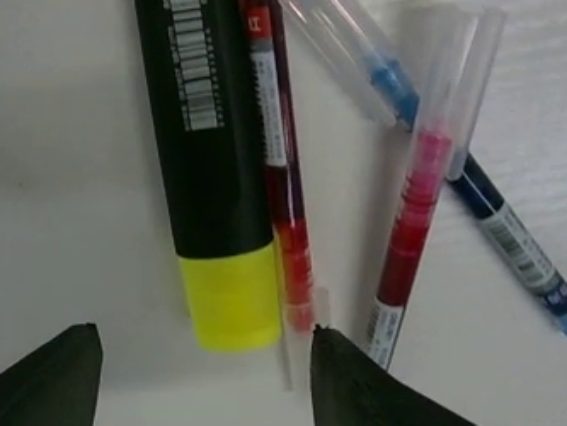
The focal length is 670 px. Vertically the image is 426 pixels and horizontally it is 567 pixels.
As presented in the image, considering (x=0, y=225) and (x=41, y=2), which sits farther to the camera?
(x=0, y=225)

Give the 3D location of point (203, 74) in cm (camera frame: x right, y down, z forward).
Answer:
(-1.9, -3.3, 16.1)

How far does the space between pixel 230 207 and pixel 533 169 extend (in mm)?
86

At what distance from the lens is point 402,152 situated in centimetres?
18.7

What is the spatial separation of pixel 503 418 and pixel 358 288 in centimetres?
7.7

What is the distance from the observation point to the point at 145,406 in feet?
0.71

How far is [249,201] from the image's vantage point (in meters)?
0.18

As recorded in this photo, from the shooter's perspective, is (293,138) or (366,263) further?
(366,263)

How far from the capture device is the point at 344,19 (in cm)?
16.9

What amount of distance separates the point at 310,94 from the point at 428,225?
0.154 ft

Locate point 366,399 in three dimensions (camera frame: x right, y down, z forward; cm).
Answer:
(1.2, 2.7, 9.7)

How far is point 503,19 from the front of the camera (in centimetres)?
17.3

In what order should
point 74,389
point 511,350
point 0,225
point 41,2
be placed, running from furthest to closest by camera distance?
point 511,350 > point 0,225 > point 41,2 > point 74,389

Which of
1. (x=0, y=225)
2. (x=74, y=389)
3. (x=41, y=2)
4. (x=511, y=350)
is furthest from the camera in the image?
(x=511, y=350)

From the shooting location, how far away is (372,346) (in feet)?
0.67

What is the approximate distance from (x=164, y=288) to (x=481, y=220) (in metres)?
0.09

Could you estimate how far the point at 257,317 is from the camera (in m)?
0.19

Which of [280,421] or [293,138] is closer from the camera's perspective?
[293,138]

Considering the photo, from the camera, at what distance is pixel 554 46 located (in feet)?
0.59

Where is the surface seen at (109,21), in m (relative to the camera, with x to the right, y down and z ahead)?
(-0.043, -0.048, 0.166)

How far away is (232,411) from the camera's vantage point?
0.725 ft
